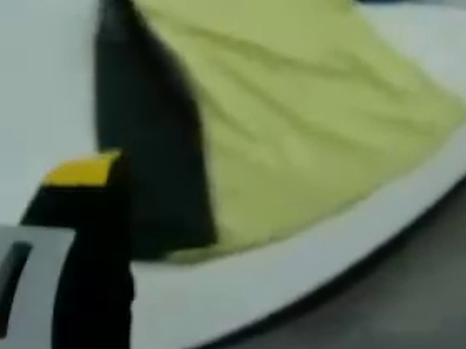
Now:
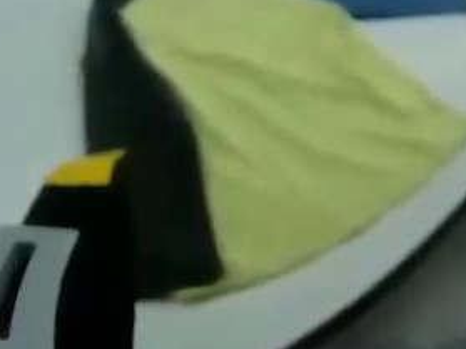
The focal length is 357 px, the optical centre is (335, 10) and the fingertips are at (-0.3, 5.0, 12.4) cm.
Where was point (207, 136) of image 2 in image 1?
[210, 110]
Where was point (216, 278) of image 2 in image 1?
[210, 242]
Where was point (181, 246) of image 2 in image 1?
[179, 211]
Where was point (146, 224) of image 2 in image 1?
[147, 190]
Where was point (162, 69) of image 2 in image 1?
[169, 46]
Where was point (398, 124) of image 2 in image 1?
[394, 104]
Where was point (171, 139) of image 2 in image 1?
[175, 113]
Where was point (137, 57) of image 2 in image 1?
[145, 35]
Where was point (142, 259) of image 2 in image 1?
[142, 222]
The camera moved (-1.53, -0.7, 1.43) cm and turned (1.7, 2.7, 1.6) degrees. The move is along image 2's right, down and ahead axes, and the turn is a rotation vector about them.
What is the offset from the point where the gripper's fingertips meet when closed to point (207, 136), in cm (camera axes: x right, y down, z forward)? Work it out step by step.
In image 1: (210, 110)
Lens distortion: too large to triangulate
Estimated depth ≈ 28.7 cm
Right of the camera ≈ -11.2 cm
Down from the camera ≈ 11.1 cm
Offset = (right, down, depth) - fingertips = (-11.2, 11.1, 28.7) - (-0.3, 5.0, 12.4) = (-10.9, 6.1, 16.3) cm
If I closed now, would that point be between the fingertips? no
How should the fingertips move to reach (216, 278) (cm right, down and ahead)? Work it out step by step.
In image 1: (210, 242)
Lens distortion: too large to triangulate
Estimated depth ≈ 18.4 cm
Right of the camera ≈ -8.2 cm
Down from the camera ≈ 18.5 cm
Offset = (right, down, depth) - fingertips = (-8.2, 18.5, 18.4) - (-0.3, 5.0, 12.4) = (-7.9, 13.5, 6.0) cm
If I closed now, would that point be between the fingertips? no
